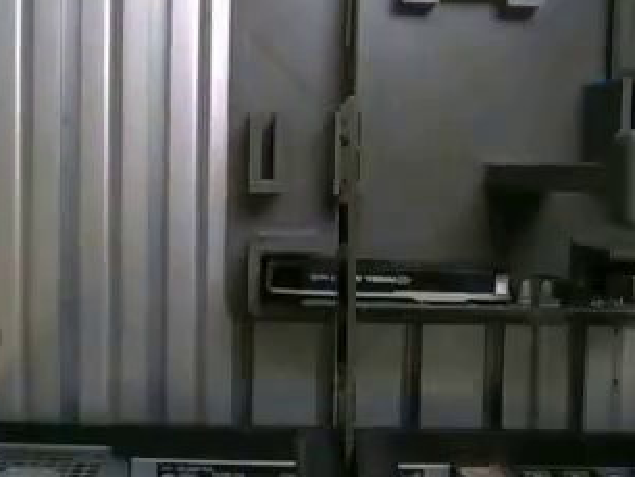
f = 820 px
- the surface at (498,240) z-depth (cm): 38
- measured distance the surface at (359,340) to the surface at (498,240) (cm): 8
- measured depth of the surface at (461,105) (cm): 38
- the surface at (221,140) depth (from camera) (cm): 37
